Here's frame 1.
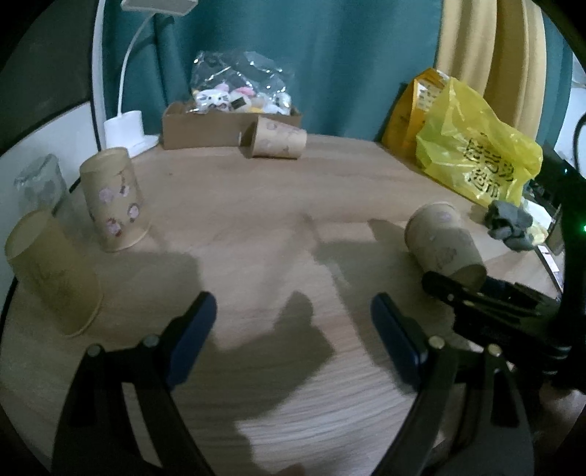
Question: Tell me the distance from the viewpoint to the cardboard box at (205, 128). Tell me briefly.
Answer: It's 13.3 inches away.

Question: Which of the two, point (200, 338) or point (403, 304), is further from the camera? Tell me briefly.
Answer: My answer is point (403, 304).

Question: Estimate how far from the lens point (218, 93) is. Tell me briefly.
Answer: Roughly 12.0 inches from the viewpoint.

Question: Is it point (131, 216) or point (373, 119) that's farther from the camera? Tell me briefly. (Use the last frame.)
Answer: It's point (373, 119).

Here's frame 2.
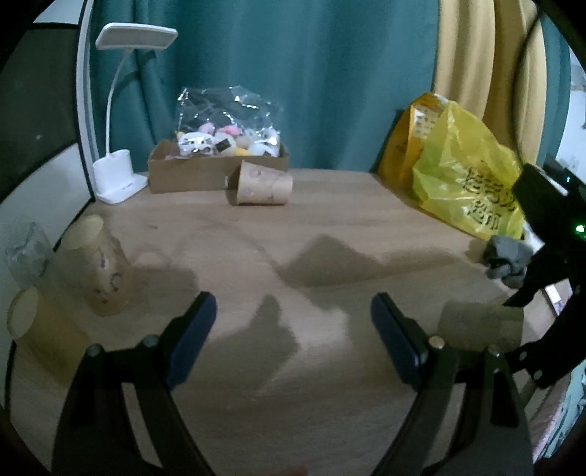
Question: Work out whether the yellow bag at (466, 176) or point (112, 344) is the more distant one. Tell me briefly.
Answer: The yellow bag at (466, 176).

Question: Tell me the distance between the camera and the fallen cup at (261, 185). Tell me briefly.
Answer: 12.8 inches, roughly.

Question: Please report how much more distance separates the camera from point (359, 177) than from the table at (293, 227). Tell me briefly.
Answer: The gap is 7.8 inches.

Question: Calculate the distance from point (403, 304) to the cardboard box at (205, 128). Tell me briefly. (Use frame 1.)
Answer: About 15.3 inches, straight-line.

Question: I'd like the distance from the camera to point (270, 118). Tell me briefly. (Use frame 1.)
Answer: Maybe 13.9 inches.

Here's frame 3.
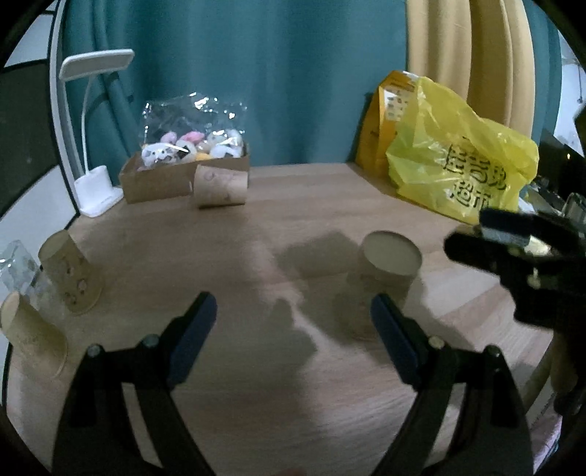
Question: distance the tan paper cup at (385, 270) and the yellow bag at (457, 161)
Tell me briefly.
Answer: Straight line: 14.1 inches.

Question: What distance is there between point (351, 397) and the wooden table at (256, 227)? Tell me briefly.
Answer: Somewhere around 9.6 inches.

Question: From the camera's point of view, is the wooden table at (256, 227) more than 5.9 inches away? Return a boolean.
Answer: true

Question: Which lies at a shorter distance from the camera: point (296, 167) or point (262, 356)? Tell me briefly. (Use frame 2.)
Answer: Point (262, 356) is closer.

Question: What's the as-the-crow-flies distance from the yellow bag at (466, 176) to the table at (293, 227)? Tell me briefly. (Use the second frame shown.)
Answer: Just about 15.1 inches.

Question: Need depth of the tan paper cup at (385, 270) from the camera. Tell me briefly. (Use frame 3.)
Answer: I'd estimate 5.8 inches.

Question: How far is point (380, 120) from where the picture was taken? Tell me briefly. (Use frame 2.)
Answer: About 17.9 inches.

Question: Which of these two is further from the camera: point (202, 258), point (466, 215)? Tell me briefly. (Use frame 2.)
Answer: Point (466, 215) is further.

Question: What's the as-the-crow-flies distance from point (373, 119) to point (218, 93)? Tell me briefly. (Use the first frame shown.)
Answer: ~15.6 inches

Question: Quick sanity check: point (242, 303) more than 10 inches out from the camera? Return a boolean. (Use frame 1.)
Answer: false

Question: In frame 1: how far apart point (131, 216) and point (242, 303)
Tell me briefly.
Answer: That's roughly 5.1 inches.

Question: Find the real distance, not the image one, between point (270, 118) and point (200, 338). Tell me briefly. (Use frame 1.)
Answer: It comes to 14.4 inches.

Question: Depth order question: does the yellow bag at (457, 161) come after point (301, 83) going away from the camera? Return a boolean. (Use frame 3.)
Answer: false

